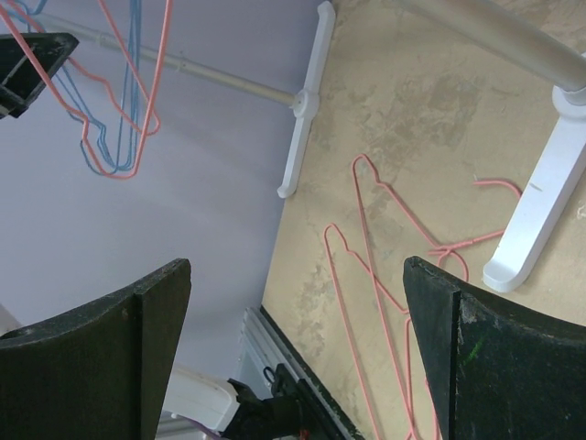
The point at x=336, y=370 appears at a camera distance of 567 millimeters.
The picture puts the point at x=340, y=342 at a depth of 565 millimeters.
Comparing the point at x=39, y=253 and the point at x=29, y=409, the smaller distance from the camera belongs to the point at x=29, y=409.
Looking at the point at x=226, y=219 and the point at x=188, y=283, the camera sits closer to the point at x=188, y=283.
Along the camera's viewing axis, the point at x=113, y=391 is 88 millimeters out.
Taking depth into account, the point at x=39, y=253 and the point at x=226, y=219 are 343 millimeters apart.
